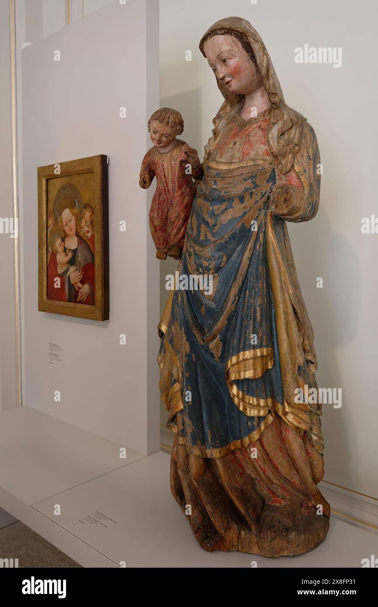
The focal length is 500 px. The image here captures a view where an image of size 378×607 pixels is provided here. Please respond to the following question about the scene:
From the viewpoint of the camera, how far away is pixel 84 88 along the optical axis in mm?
3213

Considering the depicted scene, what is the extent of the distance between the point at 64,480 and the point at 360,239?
2004 mm

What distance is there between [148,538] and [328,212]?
1782 millimetres

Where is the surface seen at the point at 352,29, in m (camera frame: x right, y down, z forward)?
(0.79, -1.32, 2.39)

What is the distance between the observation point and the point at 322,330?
2654mm

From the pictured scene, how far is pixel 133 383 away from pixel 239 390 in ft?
4.37

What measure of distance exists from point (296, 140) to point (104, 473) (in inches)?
80.1

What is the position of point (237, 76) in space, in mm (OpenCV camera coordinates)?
(172, -807, 1763)

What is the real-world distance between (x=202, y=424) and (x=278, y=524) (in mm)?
461

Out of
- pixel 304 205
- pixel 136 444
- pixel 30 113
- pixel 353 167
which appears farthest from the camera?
pixel 30 113

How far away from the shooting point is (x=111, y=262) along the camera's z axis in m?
3.16

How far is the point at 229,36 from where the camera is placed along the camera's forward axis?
5.64 ft

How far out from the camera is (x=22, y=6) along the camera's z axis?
4133 millimetres

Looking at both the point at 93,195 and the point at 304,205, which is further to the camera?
the point at 93,195

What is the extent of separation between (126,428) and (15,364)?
67.1 inches

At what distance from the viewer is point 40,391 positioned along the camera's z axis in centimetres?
387

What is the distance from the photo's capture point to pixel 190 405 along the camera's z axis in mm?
1950

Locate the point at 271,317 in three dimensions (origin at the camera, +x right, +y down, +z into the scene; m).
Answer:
(0.31, 0.05, 1.85)

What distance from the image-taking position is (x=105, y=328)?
3225 millimetres

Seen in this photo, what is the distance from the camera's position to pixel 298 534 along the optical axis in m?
1.87

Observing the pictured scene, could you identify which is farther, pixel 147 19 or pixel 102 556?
pixel 147 19

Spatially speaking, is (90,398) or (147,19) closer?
(147,19)

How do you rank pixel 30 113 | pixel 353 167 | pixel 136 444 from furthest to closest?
pixel 30 113 > pixel 136 444 > pixel 353 167
